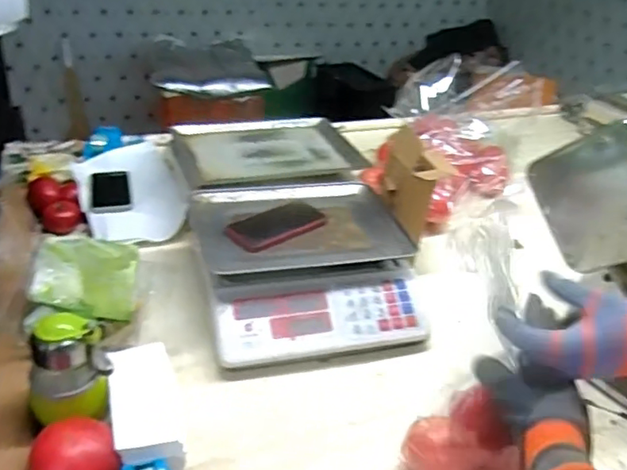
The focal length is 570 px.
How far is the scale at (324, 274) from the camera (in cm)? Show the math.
Opposite edges: (204, 274), (413, 274)
Actual size ≈ 33.5 cm
Size in the image = 413 - 204 = 209 px
Depth = focal length · actual size / size in the image = 570 · 33.5 / 209 = 91.4 cm
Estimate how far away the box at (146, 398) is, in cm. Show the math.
Opposite edges: (154, 342), (160, 467)
Actual size ≈ 15.1 cm
Size in the image = √((160 - 154)² + (467 - 342)²) = 125 px
Depth = focal length · actual size / size in the image = 570 · 15.1 / 125 = 68.9 cm
